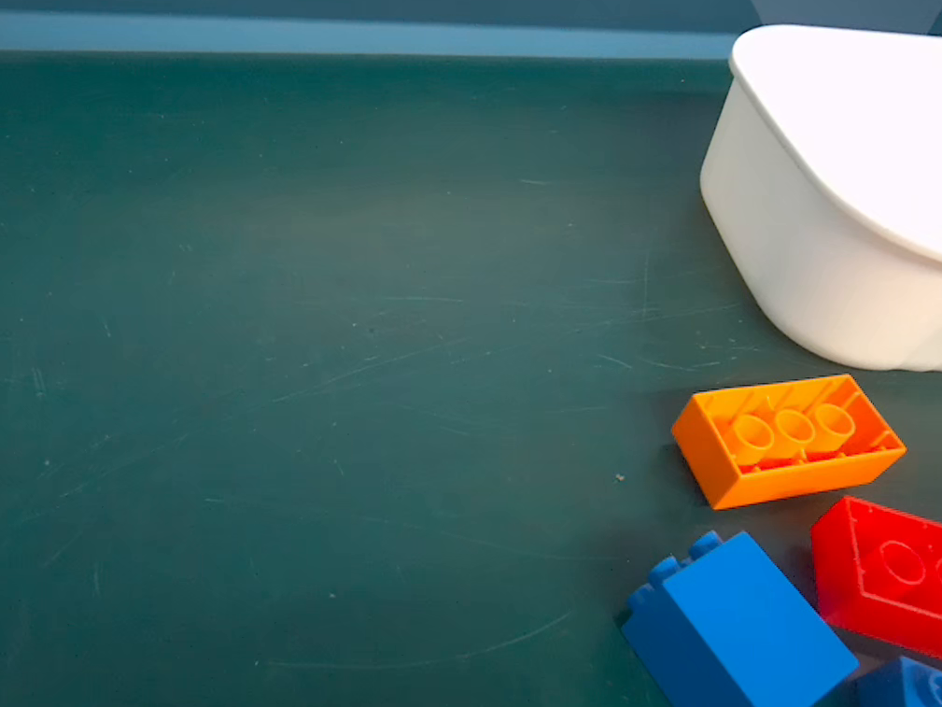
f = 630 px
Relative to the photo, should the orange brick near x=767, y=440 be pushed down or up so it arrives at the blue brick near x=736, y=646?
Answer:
Down
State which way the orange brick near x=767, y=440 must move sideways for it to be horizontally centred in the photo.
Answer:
Left
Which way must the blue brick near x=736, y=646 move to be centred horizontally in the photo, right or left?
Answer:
Left
